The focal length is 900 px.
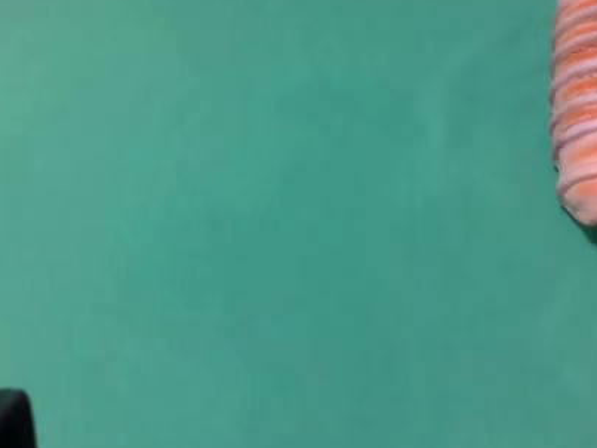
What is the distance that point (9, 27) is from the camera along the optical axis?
474mm

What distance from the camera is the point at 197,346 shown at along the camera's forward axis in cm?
35.9

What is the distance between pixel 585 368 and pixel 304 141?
160mm

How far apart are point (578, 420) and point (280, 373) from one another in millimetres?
113

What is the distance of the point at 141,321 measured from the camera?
0.366m

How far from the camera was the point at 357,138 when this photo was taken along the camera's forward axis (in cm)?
42.3

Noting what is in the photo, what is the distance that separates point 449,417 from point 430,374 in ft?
0.061

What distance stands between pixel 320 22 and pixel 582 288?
19.6 cm

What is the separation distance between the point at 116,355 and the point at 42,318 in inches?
1.44

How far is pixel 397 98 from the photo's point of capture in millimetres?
438

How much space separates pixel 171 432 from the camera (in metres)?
0.338

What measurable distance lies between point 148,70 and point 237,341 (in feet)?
0.537

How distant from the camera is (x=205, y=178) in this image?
1.345 feet

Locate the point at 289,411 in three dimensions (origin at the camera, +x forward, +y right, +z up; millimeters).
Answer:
(343, -3, -71)

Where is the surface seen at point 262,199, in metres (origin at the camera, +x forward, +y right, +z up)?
(0.403, -0.016, 0.011)

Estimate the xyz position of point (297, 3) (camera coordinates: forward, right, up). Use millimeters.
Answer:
(483, -1, 118)

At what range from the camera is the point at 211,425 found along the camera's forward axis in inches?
13.38

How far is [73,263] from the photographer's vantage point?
0.383 meters
